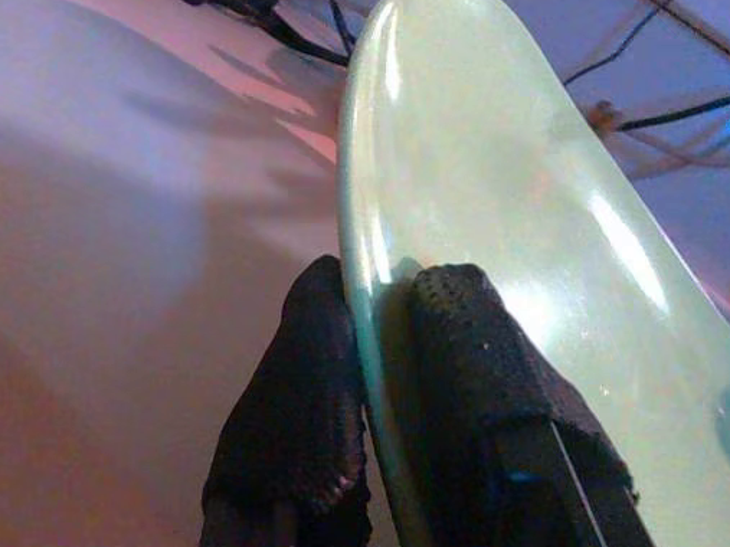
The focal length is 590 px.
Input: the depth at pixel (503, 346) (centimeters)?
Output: It's about 7.0 centimeters away.
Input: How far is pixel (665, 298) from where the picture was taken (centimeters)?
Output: Close to 22.4 centimeters.
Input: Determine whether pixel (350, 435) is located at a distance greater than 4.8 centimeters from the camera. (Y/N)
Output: Y
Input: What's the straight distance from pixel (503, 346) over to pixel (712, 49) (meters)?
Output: Approximately 0.542 meters.
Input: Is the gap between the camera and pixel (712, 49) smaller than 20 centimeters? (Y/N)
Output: N
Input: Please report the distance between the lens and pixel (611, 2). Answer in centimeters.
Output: About 50.5 centimeters from the camera.
